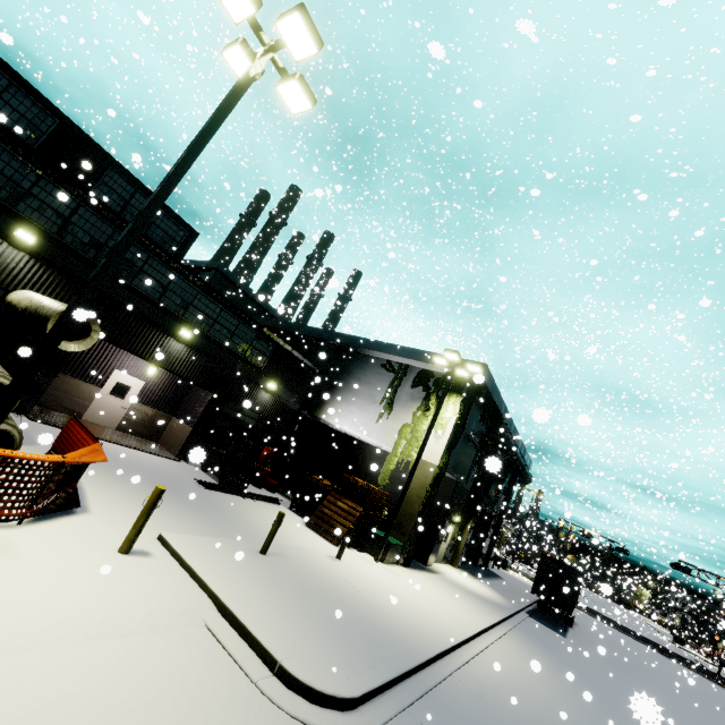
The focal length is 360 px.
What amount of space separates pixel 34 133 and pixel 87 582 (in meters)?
16.6

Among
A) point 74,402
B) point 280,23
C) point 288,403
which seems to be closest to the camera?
point 280,23

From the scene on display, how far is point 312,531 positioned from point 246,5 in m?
16.9

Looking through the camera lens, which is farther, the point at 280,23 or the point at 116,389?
the point at 116,389

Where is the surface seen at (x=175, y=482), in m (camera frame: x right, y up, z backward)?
(-6.97, -4.44, -13.48)

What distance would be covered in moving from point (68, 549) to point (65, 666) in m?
2.63

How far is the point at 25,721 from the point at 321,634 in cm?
486

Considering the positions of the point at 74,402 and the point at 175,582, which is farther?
the point at 74,402

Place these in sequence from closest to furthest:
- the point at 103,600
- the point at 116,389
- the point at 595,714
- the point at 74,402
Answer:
1. the point at 103,600
2. the point at 595,714
3. the point at 74,402
4. the point at 116,389

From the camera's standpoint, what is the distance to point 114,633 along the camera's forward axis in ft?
16.7

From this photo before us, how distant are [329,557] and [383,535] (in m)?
4.57

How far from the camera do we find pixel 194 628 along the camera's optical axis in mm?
6047

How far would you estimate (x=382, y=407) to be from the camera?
71.1 feet

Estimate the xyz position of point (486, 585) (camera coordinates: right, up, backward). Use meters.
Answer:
(8.11, -14.55, -23.69)

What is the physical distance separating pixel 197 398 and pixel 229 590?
13.1m

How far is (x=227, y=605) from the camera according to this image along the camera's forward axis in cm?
667

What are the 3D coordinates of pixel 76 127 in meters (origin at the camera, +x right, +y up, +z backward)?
(-11.38, 9.35, -14.42)

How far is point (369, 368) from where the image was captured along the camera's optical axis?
2342 centimetres

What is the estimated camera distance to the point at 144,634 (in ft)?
17.6

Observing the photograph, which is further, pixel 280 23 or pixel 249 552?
pixel 249 552

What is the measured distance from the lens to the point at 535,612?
24141 mm

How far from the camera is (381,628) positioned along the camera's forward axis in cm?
895

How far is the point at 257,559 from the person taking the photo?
953cm
